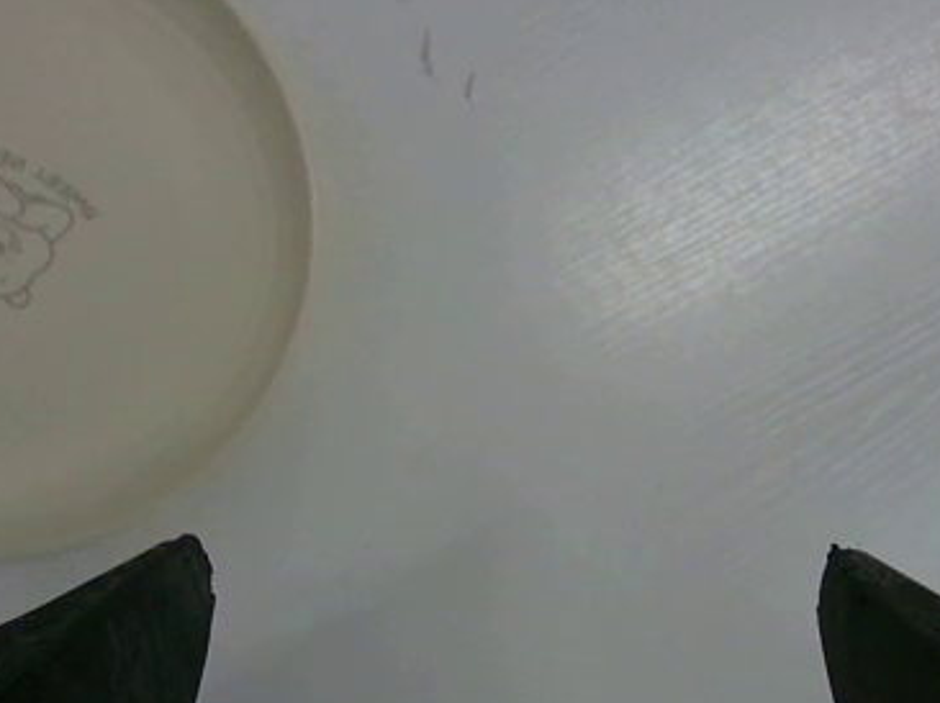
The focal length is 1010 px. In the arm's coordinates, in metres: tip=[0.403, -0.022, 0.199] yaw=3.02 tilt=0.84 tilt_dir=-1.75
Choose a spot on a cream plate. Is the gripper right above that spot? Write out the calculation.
Cream plate: pixel (26, 183)
Spot straight below the gripper: (509, 486)
Gap right in the picture ~ -0.148 m
Gap up in the picture ~ 0.097 m
Picture right, in the arm's axes = (cos(yaw), sin(yaw)) = (cos(3.02), sin(3.02)) = (-0.993, 0.121)
Picture up, in the arm's axes = (-sin(yaw), cos(yaw)) = (-0.121, -0.993)
Move = gap right * picture right + gap up * picture up = -0.148 * (-0.993, 0.121) + 0.097 * (-0.121, -0.993) = (0.135, -0.114) m
Goal = tip + move = (0.403, -0.022) + (0.135, -0.114) = (0.538, -0.136) m
Length of the move = sqrt(0.135**2 + (-0.114)**2) = 0.177 m
Lined up (within 0.02 m)? 0.177 >= 0.02, so no
